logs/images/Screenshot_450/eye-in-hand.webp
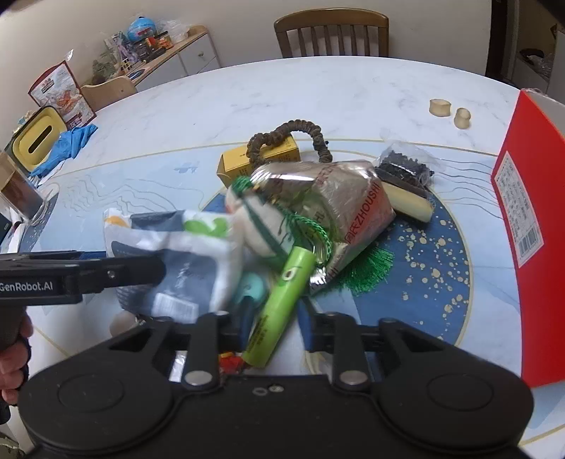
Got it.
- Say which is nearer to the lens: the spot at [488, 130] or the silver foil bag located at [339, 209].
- the silver foil bag located at [339, 209]
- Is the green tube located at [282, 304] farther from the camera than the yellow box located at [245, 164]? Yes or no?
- no
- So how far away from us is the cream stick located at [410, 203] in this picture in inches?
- 7.1 in
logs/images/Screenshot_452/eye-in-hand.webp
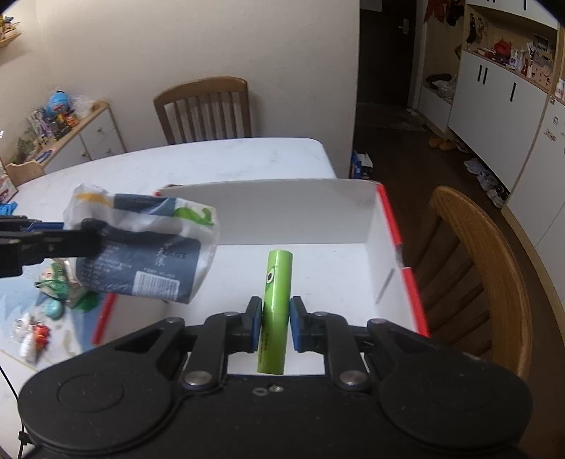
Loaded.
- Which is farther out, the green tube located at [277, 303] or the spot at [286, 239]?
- the spot at [286, 239]
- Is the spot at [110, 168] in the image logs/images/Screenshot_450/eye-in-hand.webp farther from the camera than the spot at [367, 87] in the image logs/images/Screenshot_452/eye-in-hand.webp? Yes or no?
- no
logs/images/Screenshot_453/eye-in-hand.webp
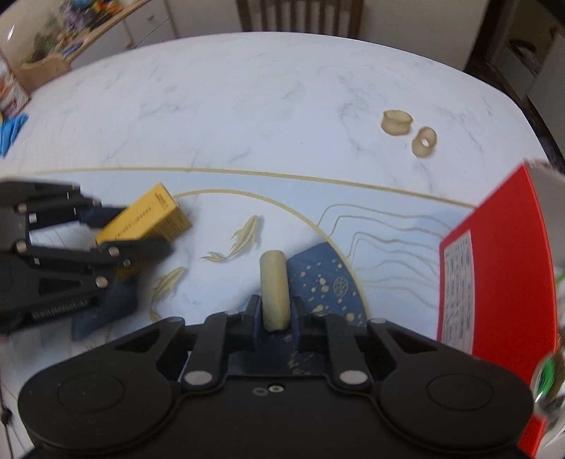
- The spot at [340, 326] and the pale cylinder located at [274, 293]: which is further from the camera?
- the pale cylinder located at [274, 293]
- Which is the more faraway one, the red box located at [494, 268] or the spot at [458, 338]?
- the spot at [458, 338]
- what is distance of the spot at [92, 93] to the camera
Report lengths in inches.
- 12.4 in
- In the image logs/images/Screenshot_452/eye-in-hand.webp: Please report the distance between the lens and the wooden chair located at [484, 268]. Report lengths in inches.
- 13.4 in
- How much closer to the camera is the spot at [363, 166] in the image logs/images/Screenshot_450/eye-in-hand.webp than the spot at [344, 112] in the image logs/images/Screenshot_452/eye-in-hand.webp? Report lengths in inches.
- 40.6 in
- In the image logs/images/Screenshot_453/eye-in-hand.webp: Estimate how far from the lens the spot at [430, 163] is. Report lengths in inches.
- 8.4 in
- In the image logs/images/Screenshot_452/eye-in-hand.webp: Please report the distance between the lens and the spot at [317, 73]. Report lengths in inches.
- 41.0 in
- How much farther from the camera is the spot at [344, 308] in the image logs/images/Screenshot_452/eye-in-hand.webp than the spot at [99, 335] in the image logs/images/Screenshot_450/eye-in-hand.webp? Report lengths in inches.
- 4.2 in
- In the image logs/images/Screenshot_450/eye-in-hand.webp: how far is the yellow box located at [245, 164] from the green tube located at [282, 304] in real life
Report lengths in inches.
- 5.5 in
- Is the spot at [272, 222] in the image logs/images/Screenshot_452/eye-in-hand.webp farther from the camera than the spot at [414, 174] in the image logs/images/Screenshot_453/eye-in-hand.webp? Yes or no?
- yes
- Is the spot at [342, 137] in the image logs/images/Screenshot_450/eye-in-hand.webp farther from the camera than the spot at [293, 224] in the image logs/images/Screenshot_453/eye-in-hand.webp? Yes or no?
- yes
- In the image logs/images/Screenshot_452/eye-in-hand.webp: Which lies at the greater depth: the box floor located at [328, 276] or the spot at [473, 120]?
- the spot at [473, 120]
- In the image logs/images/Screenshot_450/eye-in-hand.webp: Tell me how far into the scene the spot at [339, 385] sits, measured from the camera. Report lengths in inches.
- 2.1 in
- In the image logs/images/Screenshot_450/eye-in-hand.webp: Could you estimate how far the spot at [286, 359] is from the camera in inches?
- 6.4 in
